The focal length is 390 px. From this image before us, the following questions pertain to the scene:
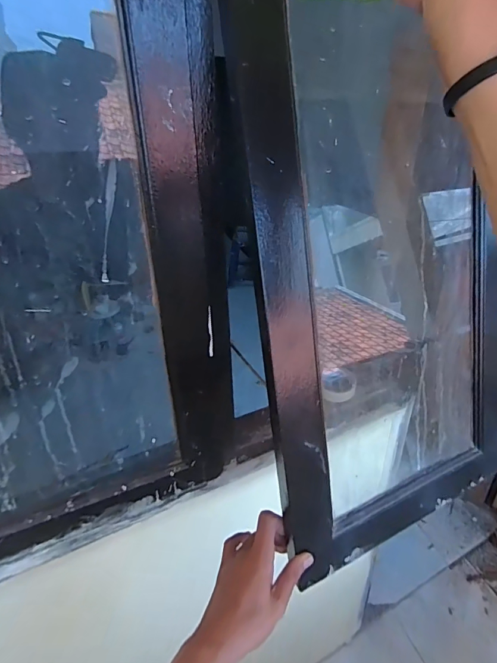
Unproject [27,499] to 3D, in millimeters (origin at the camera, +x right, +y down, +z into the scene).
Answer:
(-295, 219, 617)

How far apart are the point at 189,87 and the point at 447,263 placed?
394 millimetres

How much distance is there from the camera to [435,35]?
208 millimetres

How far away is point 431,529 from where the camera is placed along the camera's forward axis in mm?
1794

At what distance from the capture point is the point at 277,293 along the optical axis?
0.414 m

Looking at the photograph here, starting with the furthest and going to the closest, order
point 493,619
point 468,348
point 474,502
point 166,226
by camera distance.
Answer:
1. point 474,502
2. point 493,619
3. point 468,348
4. point 166,226

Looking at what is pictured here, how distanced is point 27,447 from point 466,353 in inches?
24.50

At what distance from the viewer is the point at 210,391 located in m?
0.617

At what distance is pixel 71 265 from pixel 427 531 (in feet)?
6.342

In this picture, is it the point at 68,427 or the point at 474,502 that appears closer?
the point at 68,427

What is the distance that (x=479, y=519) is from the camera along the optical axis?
179.6 centimetres

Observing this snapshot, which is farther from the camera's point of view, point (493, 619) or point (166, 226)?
point (493, 619)

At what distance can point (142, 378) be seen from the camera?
1.863ft

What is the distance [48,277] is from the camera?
0.454m

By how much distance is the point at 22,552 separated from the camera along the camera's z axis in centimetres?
65.4

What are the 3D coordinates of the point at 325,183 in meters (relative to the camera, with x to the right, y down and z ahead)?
(0.087, -0.168, 0.409)

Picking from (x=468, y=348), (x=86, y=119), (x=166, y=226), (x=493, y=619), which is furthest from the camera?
(x=493, y=619)

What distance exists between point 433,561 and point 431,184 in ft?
5.901

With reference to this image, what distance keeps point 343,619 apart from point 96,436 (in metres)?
1.445

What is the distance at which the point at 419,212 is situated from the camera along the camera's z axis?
0.470 metres

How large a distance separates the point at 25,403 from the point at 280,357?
12.81 inches

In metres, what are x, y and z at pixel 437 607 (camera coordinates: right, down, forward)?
(0.752, 1.063, 1.594)

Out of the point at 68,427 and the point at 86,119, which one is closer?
the point at 86,119
